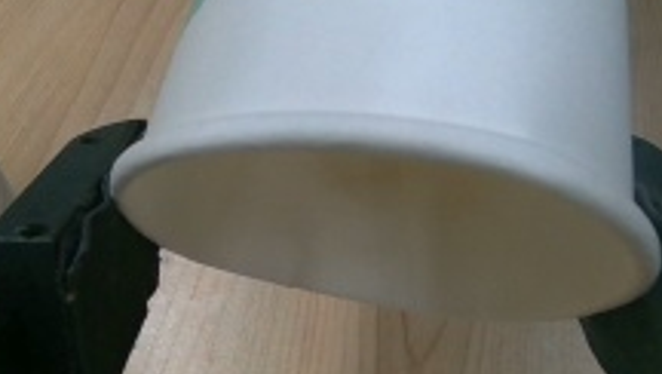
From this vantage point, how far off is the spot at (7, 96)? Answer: That's 24.0 cm.
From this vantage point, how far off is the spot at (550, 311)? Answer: That's 8.9 cm.
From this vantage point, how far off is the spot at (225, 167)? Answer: That's 7.3 cm.
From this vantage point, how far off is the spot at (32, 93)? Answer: That's 24.1 cm.
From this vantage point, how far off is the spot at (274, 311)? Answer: That's 19.4 cm.
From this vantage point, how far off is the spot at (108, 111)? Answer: That's 23.7 cm.
